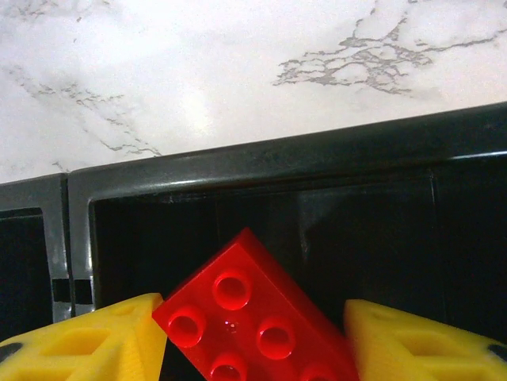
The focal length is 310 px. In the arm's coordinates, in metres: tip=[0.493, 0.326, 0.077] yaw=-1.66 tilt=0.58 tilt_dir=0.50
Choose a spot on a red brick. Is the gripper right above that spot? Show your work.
Red brick: pixel (257, 322)
Going straight down, the gripper lands at: (255, 313)
Gap right in the image ≈ 0.006 m
Gap up in the image ≈ 0.003 m
Image right, in the arm's axes = (cos(yaw), sin(yaw)) = (cos(-1.66), sin(-1.66)) = (-0.089, -0.996)
Image up, in the arm's axes = (-sin(yaw), cos(yaw)) = (0.996, -0.089)
Move = gap right · image right + gap up · image up = 0.006 · (-0.089, -0.996) + 0.003 · (0.996, -0.089) = (0.002, -0.006) m
New position = tip + move = (0.493, 0.326) + (0.002, -0.006) = (0.495, 0.320) m
Length of the move = √(0.002² + (-0.006)²) = 0.006 m
Lined up (within 0.02 m)? 0.006 < 0.02, so yes
